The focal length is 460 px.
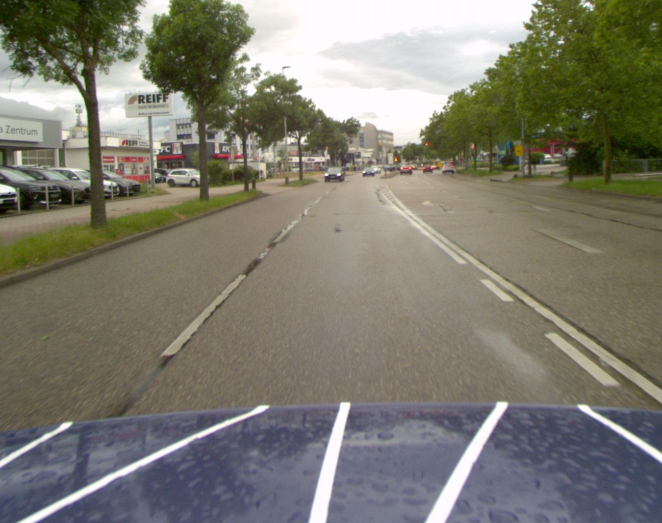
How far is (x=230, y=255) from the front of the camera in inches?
362

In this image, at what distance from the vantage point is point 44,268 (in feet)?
26.4

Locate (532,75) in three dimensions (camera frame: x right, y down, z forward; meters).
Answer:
(10.45, -9.53, 22.35)

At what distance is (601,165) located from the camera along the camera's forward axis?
36.8 m

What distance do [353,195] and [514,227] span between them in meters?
14.1

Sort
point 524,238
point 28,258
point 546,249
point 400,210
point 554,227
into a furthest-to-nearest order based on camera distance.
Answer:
point 400,210 > point 554,227 > point 524,238 > point 546,249 > point 28,258

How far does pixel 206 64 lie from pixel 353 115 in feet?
182

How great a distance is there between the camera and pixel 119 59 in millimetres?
12118

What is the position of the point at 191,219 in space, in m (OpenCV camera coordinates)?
(-4.35, -1.34, 14.63)

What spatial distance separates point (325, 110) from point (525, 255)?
39088 mm

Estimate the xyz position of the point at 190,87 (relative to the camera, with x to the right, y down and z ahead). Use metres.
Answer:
(-5.59, -6.88, 17.69)

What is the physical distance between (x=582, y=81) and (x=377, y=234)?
16518 millimetres

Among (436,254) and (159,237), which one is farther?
(159,237)

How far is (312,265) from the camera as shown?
8112 millimetres

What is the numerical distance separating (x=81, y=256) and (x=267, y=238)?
3.94 m

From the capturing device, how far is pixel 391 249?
362 inches

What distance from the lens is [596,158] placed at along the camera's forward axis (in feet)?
119

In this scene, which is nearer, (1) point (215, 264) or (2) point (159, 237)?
(1) point (215, 264)

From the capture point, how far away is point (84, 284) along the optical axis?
746 centimetres

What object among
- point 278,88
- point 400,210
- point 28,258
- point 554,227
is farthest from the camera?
point 278,88

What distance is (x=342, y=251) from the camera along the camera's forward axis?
913 centimetres

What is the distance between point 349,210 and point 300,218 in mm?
2564

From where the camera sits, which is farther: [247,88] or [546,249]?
[247,88]
